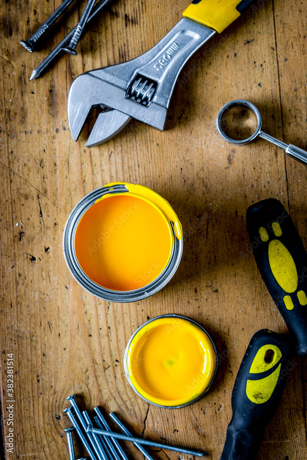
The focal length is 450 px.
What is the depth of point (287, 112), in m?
0.309
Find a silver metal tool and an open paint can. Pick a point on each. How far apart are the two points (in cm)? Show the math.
Silver metal tool: at (135, 85), depth ~ 29.7 cm
Open paint can: at (123, 242), depth ~ 29.2 cm
Offset in the image plane ~ 10.2 cm
Depth offset = 29.7 - 29.2 = 0.5 cm
Distance = sqrt(offset in the image plane**2 + depth offset**2) = sqrt(10.2**2 + 0.5**2) = 10.2 cm
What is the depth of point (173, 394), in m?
0.302
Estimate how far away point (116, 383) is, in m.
0.309
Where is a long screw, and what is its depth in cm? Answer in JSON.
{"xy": [143, 441], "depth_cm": 30.3}
